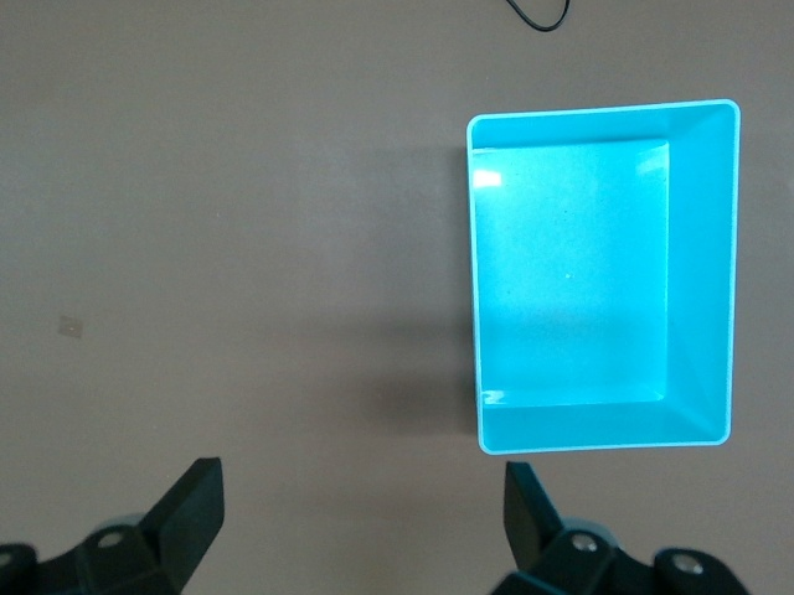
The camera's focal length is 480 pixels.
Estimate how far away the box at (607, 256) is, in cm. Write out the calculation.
Actual size ≈ 31.7 cm
Edges: (602, 110), (615, 448)
Size in the image = √((615 − 602)² + (448 − 110)²) = 338 px
Depth = focal length × actual size ÷ size in the image = 480 × 31.7 ÷ 338 = 45.0 cm
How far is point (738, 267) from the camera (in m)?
0.53
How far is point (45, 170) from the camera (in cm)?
55.0
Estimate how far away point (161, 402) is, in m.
0.58
